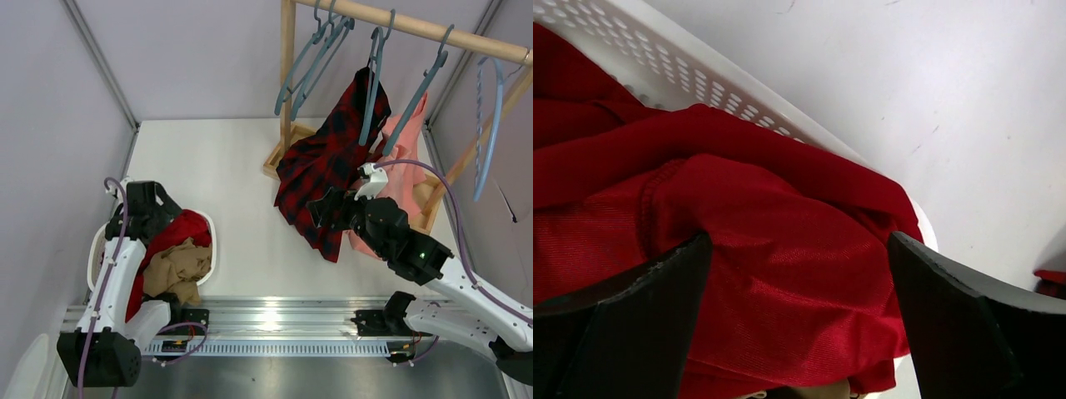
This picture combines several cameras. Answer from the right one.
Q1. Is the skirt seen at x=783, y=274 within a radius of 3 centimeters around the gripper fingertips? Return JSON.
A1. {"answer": true}

